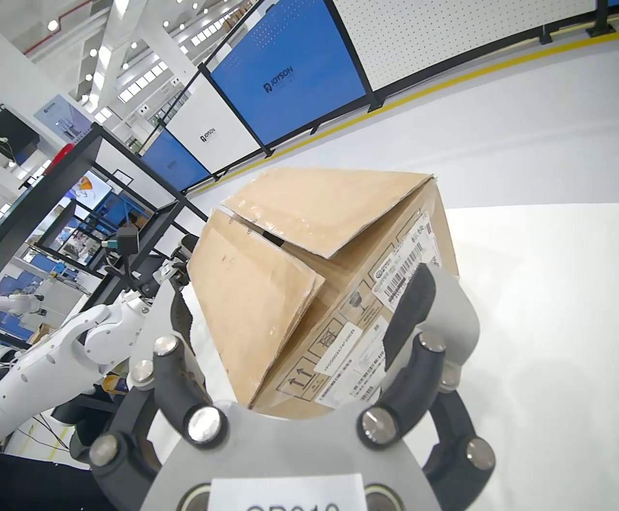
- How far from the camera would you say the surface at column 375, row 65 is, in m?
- 1.803 meters.
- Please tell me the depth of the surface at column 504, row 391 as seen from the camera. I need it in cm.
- 20.9 centimeters.
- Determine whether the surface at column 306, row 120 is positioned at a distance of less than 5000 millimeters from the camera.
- Yes.
